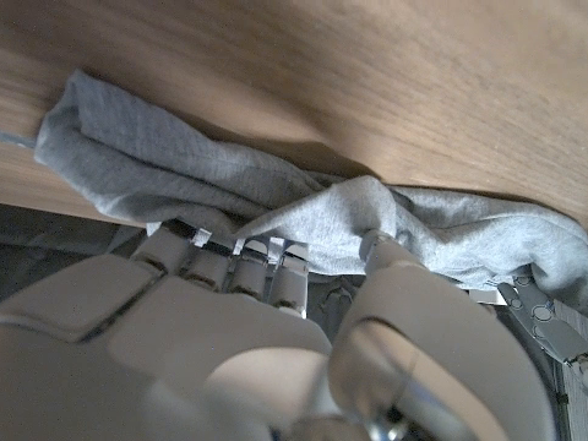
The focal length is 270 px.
How far away does the point at column 64, row 71 sit from the point where this was shot? Use centimetres. Digits only.
9.9
How far away does the point at column 511, row 284 sit from the point where this was shot? Use centimetres. Digits only.
25.4
How far away does the point at column 495, row 170 sit from the point where this was shot? Use centimetres. Digits only.
15.4
How far away does the point at column 48, row 200 sit from the point where this was shot? Use centimetres. Digits only.
28.4
